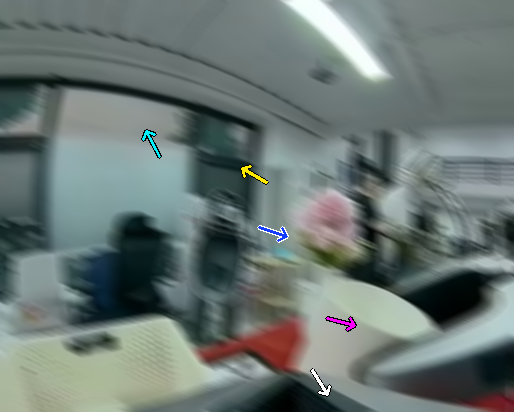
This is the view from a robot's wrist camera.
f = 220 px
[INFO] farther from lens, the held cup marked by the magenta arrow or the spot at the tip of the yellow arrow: the spot at the tip of the yellow arrow
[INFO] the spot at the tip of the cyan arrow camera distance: 8ft
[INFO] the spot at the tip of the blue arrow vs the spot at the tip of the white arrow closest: the spot at the tip of the white arrow
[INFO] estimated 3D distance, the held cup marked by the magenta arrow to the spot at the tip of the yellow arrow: 11ft
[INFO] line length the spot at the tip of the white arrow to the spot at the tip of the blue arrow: 9ft
